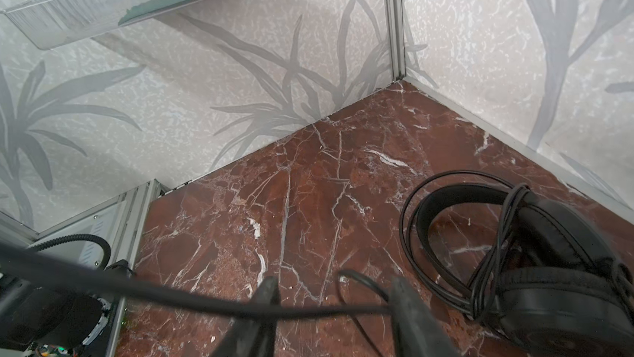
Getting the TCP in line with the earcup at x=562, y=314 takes 7.5 inches right and 4.8 inches down.
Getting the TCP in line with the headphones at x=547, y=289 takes 7.5 inches right and 4.6 inches down.
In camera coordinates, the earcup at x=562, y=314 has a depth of 8.1 inches.
